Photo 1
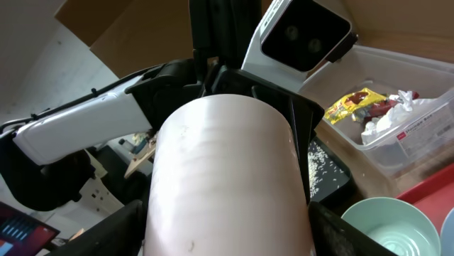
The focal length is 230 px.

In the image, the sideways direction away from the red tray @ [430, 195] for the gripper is left.
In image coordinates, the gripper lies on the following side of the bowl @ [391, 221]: left.
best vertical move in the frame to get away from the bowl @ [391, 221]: up
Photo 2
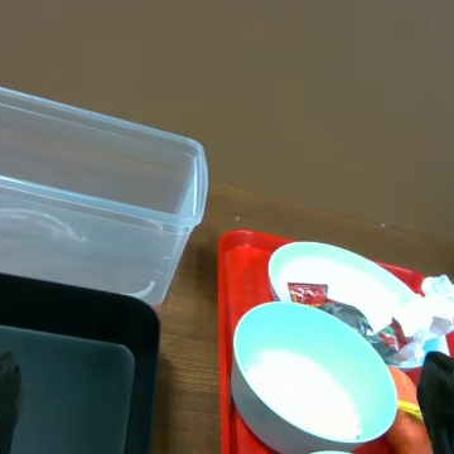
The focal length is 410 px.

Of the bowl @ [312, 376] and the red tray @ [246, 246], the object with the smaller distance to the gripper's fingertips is the bowl.
